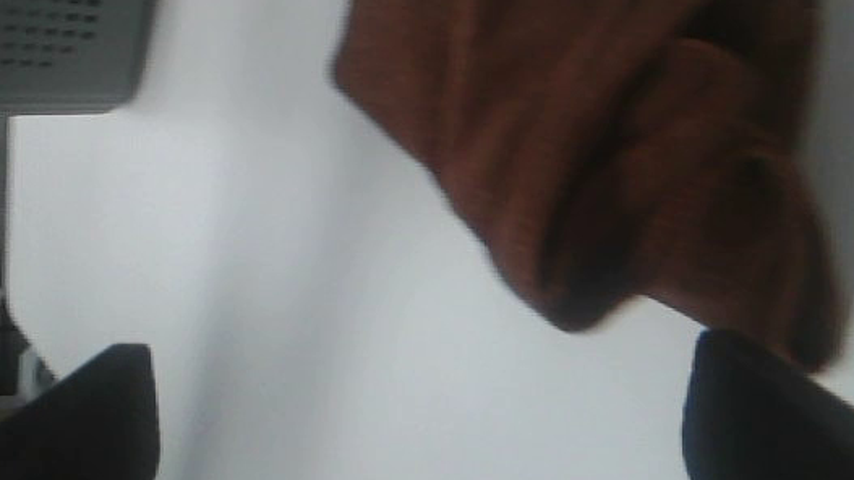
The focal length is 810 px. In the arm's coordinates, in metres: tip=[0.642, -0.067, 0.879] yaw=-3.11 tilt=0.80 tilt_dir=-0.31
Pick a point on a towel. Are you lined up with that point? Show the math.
Towel: pixel (593, 117)
Going straight down, the gripper lands at: (683, 290)
Gap right in the image ≈ -0.019 m
Gap up in the image ≈ 0.040 m
Image right, in the arm's axes = (cos(yaw), sin(yaw)) = (cos(-3.11), sin(-3.11)) = (-1.000, -0.032)
Image up, in the arm's axes = (-sin(yaw), cos(yaw)) = (0.032, -1.000)
Move = gap right × image right + gap up × image up = -0.019 × (-1.000, -0.032) + 0.040 × (0.032, -1.000) = (0.020, -0.039) m
New position = tip + move = (0.642, -0.067) + (0.020, -0.039) = (0.662, -0.106) m
Distance to move = √(0.020² + (-0.039)²) = 0.044 m
Lined up (within 0.02 m)? 0.044 ≥ 0.02, so no
